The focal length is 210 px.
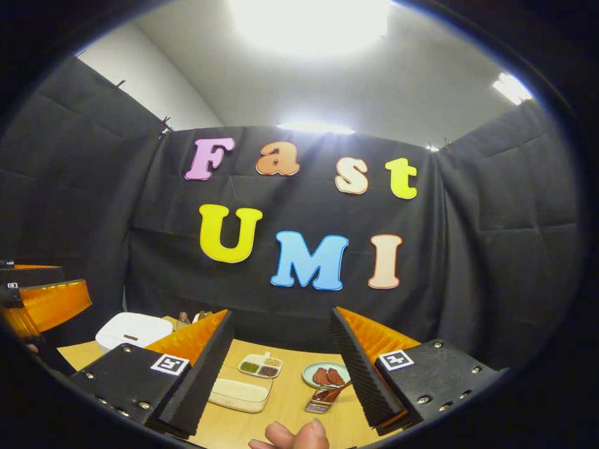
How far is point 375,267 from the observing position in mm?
960

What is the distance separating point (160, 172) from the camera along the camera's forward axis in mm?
1020

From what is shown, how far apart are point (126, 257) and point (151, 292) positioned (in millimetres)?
308

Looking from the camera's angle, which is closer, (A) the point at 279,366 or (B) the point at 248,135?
(A) the point at 279,366

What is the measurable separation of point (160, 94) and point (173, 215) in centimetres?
199.3

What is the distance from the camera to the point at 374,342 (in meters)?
0.086

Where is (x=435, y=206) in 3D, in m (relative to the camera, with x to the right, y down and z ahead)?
(0.820, -0.123, 1.000)

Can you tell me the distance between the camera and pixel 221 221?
98.1 centimetres

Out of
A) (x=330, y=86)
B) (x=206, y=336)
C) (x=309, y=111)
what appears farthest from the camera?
(x=309, y=111)

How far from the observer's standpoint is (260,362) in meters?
0.628

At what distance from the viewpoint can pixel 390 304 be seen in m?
0.904

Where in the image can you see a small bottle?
[182, 320]

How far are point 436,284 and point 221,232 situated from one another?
3.976 feet

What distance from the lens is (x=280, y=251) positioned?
0.975 metres

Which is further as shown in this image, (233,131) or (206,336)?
(233,131)

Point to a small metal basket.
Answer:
[322, 405]

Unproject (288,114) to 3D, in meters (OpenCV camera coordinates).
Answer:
(-0.111, -1.802, 2.495)

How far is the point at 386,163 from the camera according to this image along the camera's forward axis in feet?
3.625

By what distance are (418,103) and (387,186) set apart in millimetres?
1910
